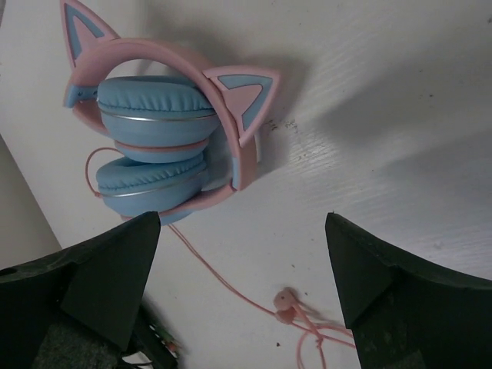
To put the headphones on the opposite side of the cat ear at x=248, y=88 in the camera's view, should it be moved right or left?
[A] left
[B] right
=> B
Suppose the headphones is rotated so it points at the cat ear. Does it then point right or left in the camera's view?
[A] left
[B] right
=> B
